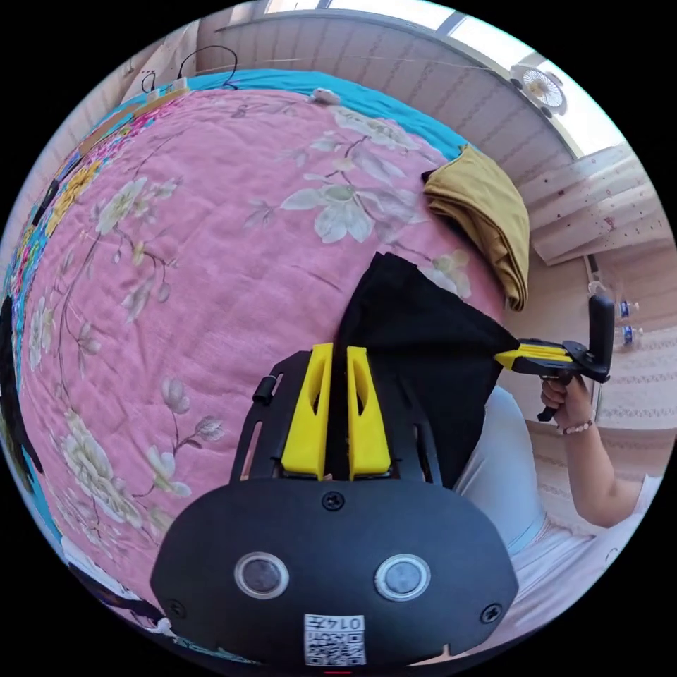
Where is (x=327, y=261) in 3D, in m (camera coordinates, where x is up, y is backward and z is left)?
(0.090, -0.200, 0.014)

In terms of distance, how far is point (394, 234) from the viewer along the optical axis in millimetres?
223

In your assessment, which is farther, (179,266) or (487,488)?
(487,488)

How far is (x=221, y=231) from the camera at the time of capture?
17.6cm

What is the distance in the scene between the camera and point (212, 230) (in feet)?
0.569

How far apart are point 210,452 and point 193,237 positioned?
0.764 ft

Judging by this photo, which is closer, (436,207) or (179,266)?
(179,266)

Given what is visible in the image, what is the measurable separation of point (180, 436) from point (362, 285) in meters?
0.250

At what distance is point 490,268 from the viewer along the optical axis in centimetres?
25.7

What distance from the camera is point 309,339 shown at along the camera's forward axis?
0.622 feet

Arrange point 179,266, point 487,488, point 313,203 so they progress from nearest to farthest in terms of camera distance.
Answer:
point 179,266, point 313,203, point 487,488

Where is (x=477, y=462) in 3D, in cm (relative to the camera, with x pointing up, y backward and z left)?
(-21.3, -27.3, -25.1)

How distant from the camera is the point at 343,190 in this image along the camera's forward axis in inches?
8.36

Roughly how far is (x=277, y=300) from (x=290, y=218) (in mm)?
100

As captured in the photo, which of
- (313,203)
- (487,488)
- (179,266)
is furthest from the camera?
(487,488)

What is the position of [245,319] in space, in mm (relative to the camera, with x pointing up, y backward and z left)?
(25, -176, 91)

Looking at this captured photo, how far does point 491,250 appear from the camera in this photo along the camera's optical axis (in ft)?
0.706

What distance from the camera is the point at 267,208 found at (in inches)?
7.44

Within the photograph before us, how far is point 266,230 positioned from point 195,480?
280 mm

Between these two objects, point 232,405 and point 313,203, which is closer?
point 232,405

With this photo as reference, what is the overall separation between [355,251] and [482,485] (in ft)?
1.459

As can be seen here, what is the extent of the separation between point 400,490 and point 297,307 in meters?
0.173

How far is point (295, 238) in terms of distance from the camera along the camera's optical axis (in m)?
0.193
